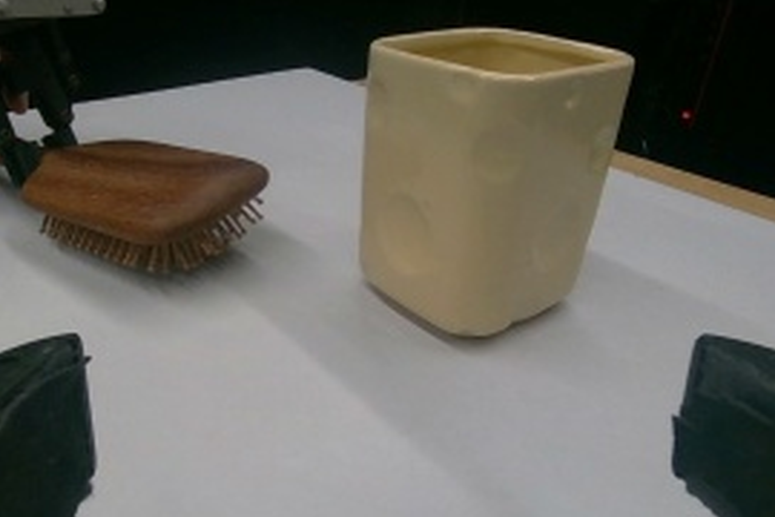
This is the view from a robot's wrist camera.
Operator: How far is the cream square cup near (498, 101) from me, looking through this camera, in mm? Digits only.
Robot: 205
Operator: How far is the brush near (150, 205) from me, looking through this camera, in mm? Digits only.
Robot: 288
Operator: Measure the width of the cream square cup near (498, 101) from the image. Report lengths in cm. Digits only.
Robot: 9.6
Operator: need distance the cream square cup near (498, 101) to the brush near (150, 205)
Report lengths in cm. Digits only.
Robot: 16.2
